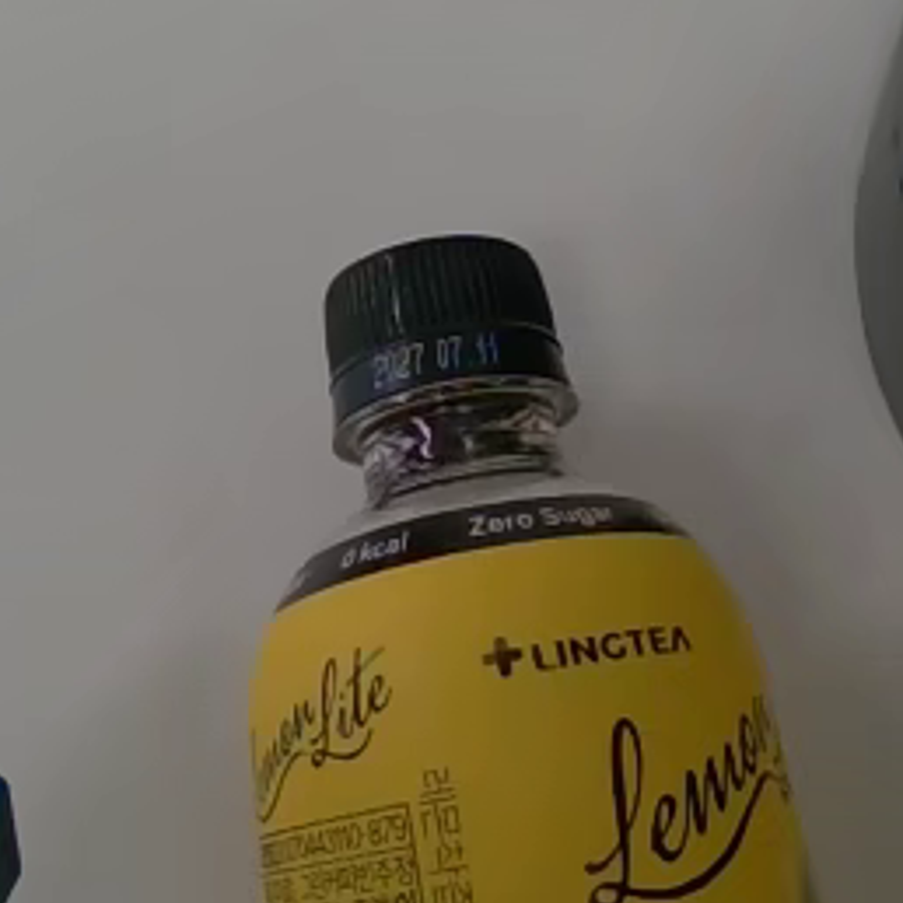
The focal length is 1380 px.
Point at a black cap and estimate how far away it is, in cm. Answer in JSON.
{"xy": [432, 309], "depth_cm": 17.1}
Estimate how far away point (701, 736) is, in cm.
14.4
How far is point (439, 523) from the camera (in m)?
0.153
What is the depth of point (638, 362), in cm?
22.0
